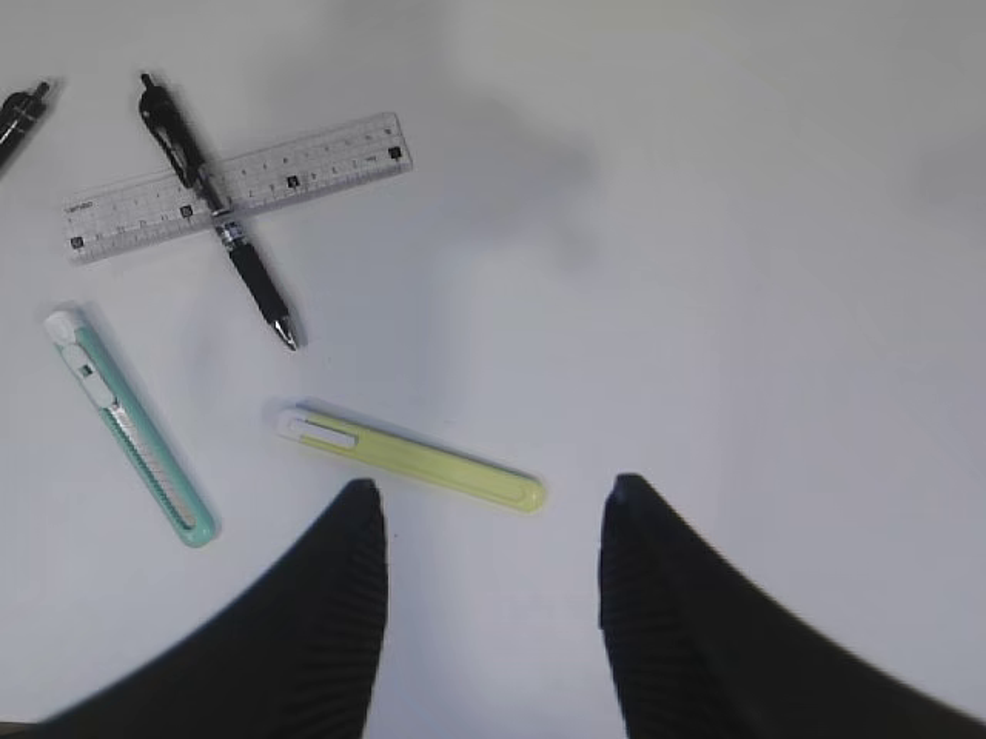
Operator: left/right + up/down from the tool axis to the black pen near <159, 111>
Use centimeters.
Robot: left by 14.7 / up by 2.4
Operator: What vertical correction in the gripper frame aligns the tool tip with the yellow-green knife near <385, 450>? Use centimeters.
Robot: down by 11.9
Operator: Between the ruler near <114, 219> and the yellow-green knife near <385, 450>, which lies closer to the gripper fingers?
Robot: yellow-green knife
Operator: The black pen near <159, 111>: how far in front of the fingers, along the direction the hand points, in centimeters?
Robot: 27.1
